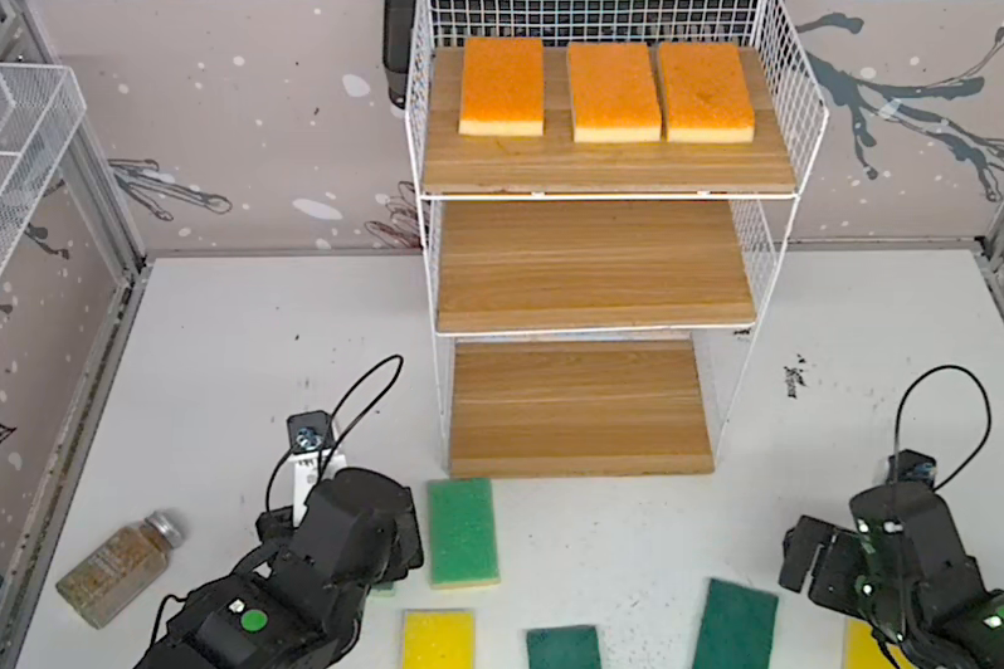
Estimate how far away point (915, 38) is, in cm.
104.0
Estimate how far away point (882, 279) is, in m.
1.20
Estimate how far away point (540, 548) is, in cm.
95.6
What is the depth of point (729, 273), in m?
0.87
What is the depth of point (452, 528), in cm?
95.7
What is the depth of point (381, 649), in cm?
89.0
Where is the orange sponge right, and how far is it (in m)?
(706, 97), 0.747 m
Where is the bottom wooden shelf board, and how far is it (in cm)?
(520, 410), 106.0 cm
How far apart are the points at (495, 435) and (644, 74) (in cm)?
44.8
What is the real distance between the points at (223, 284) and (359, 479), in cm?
67.8
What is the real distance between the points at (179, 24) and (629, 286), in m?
0.59
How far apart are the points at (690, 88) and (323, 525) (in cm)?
45.1
